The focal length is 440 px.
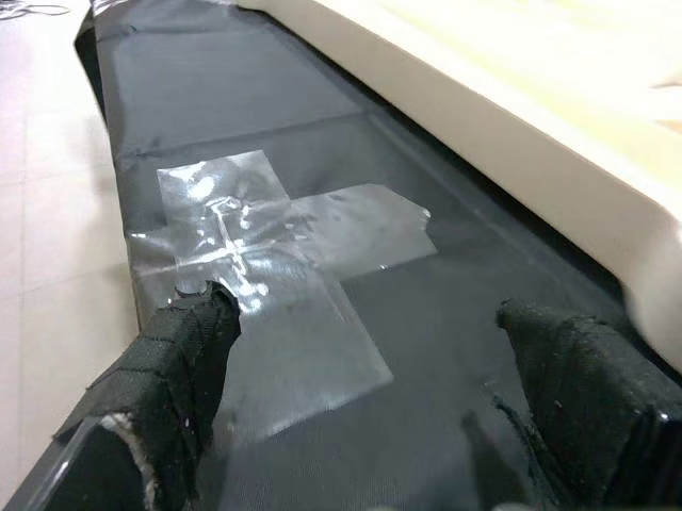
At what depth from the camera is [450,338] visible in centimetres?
14.7

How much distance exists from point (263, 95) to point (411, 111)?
10.1cm

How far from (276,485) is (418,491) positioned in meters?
0.037

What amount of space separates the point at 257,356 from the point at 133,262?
0.072 meters

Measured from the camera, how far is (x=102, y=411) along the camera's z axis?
58mm

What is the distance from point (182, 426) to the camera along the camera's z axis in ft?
0.236

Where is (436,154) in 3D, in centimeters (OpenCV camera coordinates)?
(5.1, -5.5, 23.4)

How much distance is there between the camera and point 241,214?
194mm

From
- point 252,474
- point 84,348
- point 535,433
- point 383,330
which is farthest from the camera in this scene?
point 84,348

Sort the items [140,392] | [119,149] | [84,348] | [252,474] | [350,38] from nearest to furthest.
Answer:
[140,392] < [252,474] < [119,149] < [350,38] < [84,348]

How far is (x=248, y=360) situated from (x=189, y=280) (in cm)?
4.5

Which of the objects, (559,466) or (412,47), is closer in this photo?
(559,466)

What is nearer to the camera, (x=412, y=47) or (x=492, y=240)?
(x=492, y=240)

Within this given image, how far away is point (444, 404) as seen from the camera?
130mm

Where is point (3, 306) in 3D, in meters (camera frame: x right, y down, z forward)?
(-0.755, 0.111, 0.949)

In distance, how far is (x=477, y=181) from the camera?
217mm

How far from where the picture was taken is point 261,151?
23.4cm

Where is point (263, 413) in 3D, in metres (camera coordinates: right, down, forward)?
(-0.023, 0.046, 0.126)

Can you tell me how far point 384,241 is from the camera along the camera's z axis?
0.182m

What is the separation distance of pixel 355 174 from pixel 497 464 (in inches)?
5.77

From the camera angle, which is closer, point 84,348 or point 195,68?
point 195,68

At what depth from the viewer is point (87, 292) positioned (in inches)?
38.67

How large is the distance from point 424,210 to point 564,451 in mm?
133
